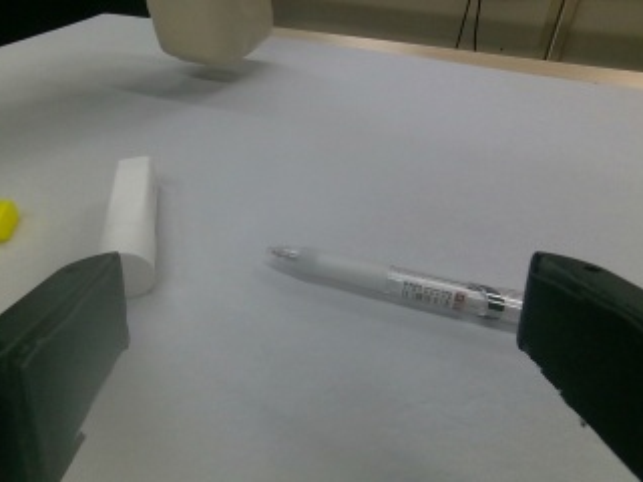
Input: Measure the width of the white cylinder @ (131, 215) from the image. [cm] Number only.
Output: 2.1
